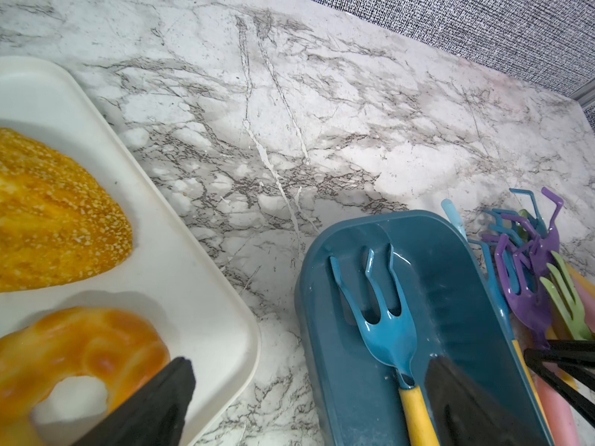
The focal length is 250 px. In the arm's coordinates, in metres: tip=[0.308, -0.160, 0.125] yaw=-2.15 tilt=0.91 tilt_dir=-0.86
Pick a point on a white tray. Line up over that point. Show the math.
White tray: at (21, 93)
Where the gripper would land: (259, 353)
Offset right in the image ≈ -0.202 m
Offset up in the image ≈ 0.180 m
Image right, in the arm's axes = (cos(yaw), sin(yaw)) = (cos(-2.15), sin(-2.15)) = (-0.547, -0.837)
Image up, in the arm's axes = (-sin(yaw), cos(yaw)) = (0.837, -0.547)
Move = offset right * image right + offset up * image up = -0.202 * (-0.547, -0.837) + 0.180 * (0.837, -0.547) = (0.261, 0.071) m
Target = tip + move = (0.308, -0.160) + (0.261, 0.071) = (0.569, -0.089) m
Distance to move = sqrt(0.261^2 + 0.071^2) = 0.270 m
Already lined up (within 0.02 m)? 0.270 >= 0.02, so no
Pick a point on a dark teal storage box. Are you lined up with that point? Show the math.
Dark teal storage box: at (460, 329)
Where the gripper would land: (259, 353)
Offset right in the image ≈ 0.176 m
Offset up in the image ≈ 0.016 m
Image right, in the arm's axes = (cos(yaw), sin(yaw)) = (cos(-2.15), sin(-2.15)) = (-0.547, -0.837)
Image up, in the arm's axes = (-sin(yaw), cos(yaw)) = (0.837, -0.547)
Move = offset right * image right + offset up * image up = 0.176 * (-0.547, -0.837) + 0.016 * (0.837, -0.547) = (-0.083, -0.156) m
Target = tip + move = (0.308, -0.160) + (-0.083, -0.156) = (0.225, -0.316) m
Distance to move = sqrt((-0.083)^2 + (-0.156)^2) = 0.177 m
Lined up (within 0.02 m)? 0.177 >= 0.02, so no
